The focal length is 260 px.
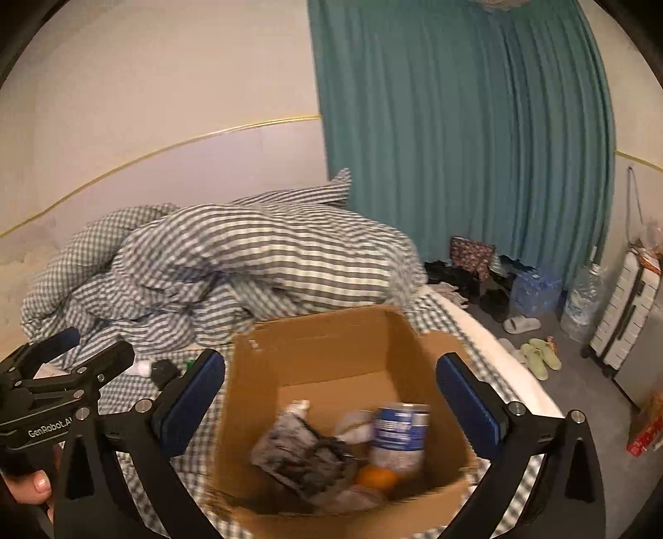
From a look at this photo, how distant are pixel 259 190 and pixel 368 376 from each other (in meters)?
1.154

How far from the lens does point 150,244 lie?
17.55 inches

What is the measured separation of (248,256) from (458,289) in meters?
1.567

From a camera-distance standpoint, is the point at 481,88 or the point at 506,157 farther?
the point at 506,157

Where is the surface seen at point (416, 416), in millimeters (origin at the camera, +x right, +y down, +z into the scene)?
(97, 159, 251)

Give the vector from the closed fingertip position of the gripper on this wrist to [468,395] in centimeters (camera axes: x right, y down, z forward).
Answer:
(4.9, 0.7, -5.2)

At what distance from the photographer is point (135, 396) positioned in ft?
1.370

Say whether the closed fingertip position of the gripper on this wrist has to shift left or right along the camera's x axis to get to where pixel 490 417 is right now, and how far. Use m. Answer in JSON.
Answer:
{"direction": "right", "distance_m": 0.050}

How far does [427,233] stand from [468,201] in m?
0.447

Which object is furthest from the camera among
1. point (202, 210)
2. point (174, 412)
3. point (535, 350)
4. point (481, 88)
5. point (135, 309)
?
point (481, 88)

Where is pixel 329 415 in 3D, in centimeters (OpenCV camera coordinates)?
(-0.4, 22.5, 37.8)

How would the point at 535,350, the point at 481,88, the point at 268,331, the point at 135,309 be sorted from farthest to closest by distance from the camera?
the point at 481,88, the point at 535,350, the point at 135,309, the point at 268,331

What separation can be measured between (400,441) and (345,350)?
19.4 cm

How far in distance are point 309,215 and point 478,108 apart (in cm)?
176.7

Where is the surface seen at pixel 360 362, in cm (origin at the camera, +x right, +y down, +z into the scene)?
(5.0, 14.9, 43.2)

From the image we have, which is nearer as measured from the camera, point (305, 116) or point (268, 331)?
point (268, 331)

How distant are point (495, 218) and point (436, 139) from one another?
2.844 ft

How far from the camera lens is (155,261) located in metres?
0.469

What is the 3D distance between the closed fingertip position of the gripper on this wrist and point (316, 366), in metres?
0.318

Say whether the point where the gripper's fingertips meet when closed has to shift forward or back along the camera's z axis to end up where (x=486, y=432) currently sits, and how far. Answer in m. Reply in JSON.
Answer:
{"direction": "back", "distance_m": 0.068}

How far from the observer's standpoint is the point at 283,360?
0.411m

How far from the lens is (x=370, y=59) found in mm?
1083

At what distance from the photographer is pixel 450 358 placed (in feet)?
0.322

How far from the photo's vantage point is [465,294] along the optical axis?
5.102 feet

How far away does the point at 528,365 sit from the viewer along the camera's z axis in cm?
95.8

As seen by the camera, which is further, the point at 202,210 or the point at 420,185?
the point at 420,185

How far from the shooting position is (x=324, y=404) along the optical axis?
397 millimetres
